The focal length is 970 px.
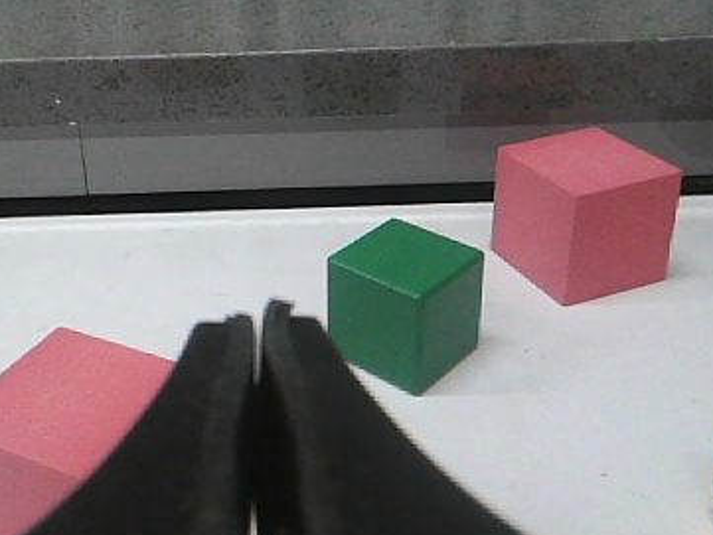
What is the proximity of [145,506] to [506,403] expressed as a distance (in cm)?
35.2

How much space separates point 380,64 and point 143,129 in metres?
0.137

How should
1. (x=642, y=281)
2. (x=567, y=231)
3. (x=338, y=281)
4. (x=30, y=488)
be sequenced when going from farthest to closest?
(x=642, y=281), (x=567, y=231), (x=338, y=281), (x=30, y=488)

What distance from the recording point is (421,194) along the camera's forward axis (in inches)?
22.60

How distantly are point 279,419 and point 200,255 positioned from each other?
16.53 inches

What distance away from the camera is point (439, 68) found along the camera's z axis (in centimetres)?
52.6

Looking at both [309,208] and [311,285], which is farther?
[309,208]

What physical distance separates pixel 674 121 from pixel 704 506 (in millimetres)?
252

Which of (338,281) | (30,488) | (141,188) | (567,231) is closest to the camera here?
(30,488)

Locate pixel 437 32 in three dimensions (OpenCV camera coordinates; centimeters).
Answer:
(4.6, -13.2, 54.1)

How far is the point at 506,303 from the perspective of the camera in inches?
19.05

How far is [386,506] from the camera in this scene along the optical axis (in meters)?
0.079

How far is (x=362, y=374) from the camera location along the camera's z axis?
432mm

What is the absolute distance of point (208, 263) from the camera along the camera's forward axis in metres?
0.508

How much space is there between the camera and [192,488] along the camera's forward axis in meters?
0.081

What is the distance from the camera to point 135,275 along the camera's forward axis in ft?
1.631

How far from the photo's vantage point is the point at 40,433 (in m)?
0.302

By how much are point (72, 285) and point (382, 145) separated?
19.0 cm

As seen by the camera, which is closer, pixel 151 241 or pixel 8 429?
pixel 8 429

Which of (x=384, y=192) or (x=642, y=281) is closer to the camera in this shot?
(x=642, y=281)

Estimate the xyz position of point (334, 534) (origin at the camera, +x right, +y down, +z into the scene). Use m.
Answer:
(-0.002, 0.019, 0.074)

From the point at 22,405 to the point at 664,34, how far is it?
1.288 feet

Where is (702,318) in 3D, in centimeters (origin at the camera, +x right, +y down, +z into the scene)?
(15.8, 2.2, 47.6)
